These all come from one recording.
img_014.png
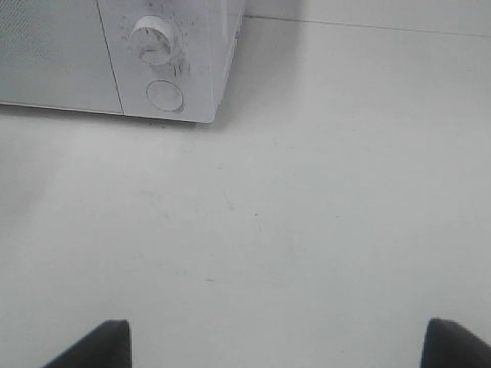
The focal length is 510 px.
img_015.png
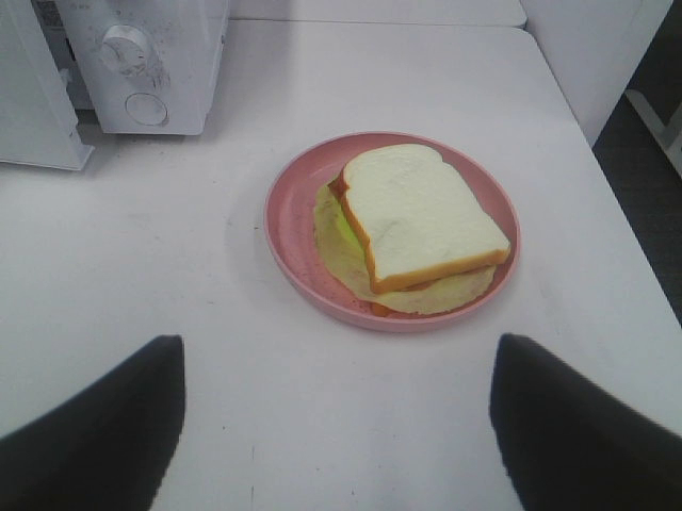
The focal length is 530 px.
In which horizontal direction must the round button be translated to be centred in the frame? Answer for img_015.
Right.
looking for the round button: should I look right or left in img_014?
Left.
